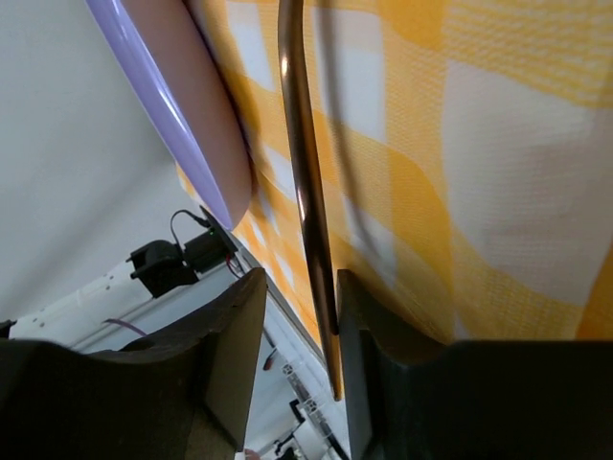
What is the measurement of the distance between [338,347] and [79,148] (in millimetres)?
782

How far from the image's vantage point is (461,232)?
71mm

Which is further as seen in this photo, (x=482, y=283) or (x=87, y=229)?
(x=87, y=229)

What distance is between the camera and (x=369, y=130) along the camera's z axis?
0.083 meters

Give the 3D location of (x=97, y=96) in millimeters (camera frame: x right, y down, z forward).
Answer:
(-416, -250, 711)

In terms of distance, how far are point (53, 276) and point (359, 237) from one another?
936 millimetres

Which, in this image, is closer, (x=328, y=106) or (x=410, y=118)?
(x=410, y=118)

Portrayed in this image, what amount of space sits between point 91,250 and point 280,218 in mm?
811

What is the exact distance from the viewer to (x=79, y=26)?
0.649 metres

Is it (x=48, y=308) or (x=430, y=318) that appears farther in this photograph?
(x=48, y=308)

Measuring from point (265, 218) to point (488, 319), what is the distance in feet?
0.566

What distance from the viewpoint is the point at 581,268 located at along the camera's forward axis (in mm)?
52

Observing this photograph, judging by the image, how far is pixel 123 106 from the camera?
74.1cm

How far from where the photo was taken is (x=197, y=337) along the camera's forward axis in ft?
0.255

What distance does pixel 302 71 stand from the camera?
90mm

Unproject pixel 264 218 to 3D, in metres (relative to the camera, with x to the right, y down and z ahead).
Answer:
(-0.032, -0.006, 0.238)

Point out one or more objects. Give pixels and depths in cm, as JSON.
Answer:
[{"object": "spoon", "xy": [305, 144], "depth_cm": 10.1}]

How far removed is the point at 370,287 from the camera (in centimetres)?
13.1
